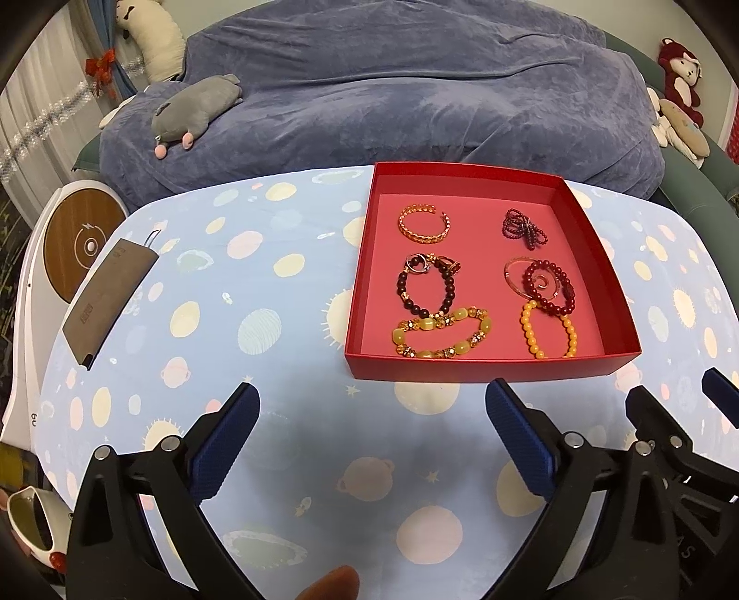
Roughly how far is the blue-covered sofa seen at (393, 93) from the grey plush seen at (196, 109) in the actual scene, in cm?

67.2 cm

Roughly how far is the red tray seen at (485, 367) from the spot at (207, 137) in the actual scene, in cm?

101.9 cm

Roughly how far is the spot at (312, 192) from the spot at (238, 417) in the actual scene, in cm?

33.8 cm

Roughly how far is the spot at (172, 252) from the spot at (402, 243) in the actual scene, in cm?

32.1 cm

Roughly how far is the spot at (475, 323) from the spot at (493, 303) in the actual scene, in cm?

2.9 cm

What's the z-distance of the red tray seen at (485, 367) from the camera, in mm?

175 mm

